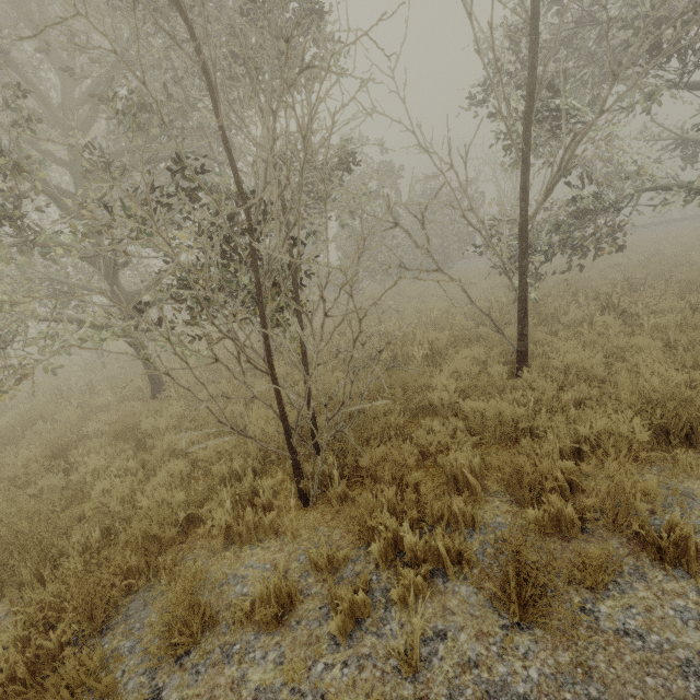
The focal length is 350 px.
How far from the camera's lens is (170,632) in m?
2.48

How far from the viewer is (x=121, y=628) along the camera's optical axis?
2.90 metres

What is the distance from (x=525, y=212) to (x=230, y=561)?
6.35 metres

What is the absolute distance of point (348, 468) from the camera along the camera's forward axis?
447 cm

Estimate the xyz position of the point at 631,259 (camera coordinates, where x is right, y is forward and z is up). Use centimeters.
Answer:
(1188, 1477, 381)

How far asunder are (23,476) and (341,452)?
15.0 ft

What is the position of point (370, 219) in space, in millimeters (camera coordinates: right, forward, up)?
(958, 16562, 6185)

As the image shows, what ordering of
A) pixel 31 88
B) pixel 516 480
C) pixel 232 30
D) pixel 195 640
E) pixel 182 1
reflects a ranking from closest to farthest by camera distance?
1. pixel 195 640
2. pixel 516 480
3. pixel 182 1
4. pixel 232 30
5. pixel 31 88

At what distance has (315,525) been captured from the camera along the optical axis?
12.2ft

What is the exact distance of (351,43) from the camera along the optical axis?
2.91 metres

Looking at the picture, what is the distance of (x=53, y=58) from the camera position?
6.50m

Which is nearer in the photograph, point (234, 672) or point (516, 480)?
point (234, 672)

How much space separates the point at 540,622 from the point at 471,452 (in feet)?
6.98

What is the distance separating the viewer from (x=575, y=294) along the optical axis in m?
9.99

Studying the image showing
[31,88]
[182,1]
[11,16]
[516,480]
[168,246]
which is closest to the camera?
[168,246]

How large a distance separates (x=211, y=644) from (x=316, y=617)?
78cm

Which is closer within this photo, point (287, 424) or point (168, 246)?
point (168, 246)

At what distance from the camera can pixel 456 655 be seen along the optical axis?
231 centimetres

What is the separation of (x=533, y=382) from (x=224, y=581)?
5.11 metres

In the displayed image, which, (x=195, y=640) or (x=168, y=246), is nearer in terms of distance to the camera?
(x=195, y=640)

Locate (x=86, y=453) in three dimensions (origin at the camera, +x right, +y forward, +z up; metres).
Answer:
(-4.34, 5.78, -1.71)

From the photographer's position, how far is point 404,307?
46.7ft

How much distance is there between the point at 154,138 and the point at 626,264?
16483mm
